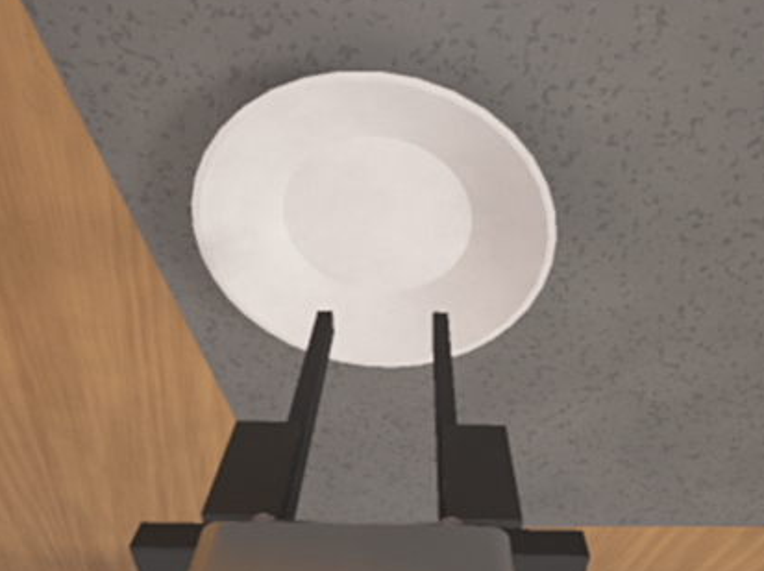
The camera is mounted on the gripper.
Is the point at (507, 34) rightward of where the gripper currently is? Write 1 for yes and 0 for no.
1

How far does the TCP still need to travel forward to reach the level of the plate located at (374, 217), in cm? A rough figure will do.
7 centimeters

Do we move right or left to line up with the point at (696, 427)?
Right

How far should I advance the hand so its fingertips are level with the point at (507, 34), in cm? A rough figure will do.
6 centimeters

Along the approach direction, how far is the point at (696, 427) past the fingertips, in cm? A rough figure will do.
9 centimeters

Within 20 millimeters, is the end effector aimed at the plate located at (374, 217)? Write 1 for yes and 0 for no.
1

